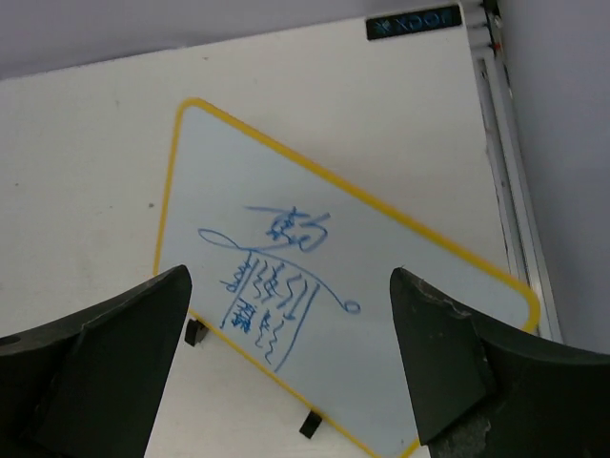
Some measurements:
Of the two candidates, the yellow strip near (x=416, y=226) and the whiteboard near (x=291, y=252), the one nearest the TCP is the yellow strip.
